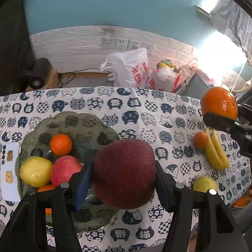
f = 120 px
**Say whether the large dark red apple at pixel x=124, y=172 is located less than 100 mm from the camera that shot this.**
yes

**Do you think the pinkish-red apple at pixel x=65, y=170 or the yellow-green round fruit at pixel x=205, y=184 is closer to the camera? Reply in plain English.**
Between the pinkish-red apple at pixel x=65, y=170 and the yellow-green round fruit at pixel x=205, y=184, the lens is nearest to the pinkish-red apple.

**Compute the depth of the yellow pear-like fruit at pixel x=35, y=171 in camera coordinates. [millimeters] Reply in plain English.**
Along the camera's viewing axis, the yellow pear-like fruit at pixel x=35, y=171 is 160 mm out.

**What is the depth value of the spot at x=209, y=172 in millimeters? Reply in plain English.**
The depth at the spot at x=209, y=172 is 282 mm.

